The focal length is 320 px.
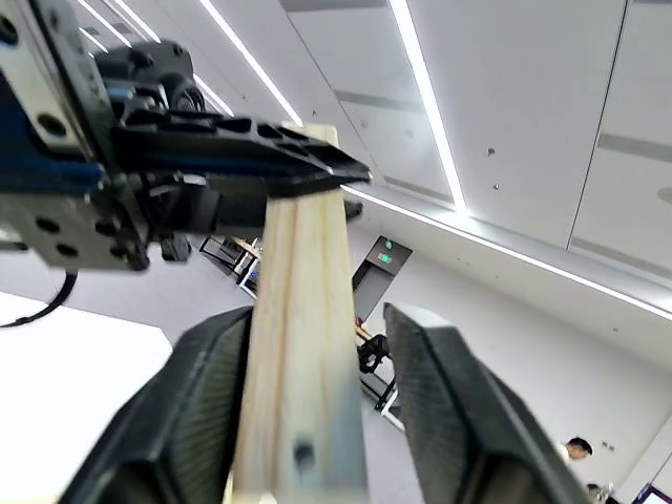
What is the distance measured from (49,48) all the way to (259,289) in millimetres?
96

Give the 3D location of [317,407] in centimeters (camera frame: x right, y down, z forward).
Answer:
(-0.3, 3.2, 7.8)

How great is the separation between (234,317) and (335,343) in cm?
2.9

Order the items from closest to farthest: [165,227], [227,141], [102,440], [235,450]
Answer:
[102,440] → [235,450] → [227,141] → [165,227]

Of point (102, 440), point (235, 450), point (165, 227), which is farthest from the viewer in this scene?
point (165, 227)

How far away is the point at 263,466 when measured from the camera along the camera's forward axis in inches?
2.76

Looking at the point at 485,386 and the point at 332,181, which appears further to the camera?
the point at 332,181

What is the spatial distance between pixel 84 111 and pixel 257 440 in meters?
0.11

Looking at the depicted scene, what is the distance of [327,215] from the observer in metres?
0.12

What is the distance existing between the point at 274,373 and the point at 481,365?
4.8cm

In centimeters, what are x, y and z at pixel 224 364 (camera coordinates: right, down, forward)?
(-2.6, 2.1, 7.6)

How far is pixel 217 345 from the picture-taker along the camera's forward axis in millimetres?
74

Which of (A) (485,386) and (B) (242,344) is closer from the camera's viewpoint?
(A) (485,386)

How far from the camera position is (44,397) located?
1.443 feet

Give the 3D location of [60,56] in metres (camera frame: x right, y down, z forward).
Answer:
(-0.083, -0.068, 0.096)

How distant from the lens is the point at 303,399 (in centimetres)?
7.9

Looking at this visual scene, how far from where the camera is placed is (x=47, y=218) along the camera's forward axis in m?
0.11

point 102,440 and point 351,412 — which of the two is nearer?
point 102,440

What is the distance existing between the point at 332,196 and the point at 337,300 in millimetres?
41

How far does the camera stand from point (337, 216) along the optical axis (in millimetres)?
115

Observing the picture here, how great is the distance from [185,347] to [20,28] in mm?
104

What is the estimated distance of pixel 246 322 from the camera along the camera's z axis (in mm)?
93

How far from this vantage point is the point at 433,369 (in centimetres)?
6.4
